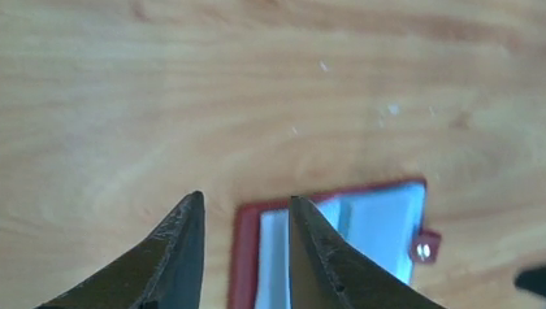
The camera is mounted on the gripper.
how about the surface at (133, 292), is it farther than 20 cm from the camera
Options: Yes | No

No

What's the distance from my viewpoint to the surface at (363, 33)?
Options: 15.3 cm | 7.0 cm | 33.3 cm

33.3 cm

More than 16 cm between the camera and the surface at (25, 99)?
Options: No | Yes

Yes

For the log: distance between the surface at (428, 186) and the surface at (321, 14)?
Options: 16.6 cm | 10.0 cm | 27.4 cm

16.6 cm

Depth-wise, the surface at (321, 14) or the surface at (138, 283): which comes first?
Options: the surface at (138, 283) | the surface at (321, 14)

the surface at (138, 283)

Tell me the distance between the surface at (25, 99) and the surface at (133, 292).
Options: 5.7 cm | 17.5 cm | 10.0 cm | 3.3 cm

17.5 cm

